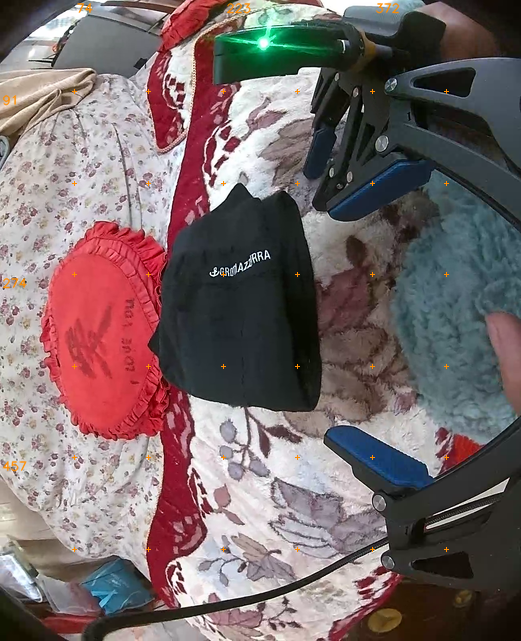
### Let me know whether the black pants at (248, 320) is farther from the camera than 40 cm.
no

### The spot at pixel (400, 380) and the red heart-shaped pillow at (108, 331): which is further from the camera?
the red heart-shaped pillow at (108, 331)

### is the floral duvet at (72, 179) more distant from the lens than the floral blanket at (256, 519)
yes

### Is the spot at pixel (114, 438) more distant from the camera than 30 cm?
yes

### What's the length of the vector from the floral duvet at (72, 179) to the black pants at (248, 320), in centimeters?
69.3 cm

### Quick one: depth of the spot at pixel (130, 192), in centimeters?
47.6 cm

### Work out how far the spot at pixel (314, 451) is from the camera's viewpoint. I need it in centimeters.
20.0 cm

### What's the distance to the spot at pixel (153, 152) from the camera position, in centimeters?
49.1 cm

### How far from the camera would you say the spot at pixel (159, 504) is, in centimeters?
38.0 cm

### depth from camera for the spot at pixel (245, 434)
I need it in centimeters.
24.5 cm

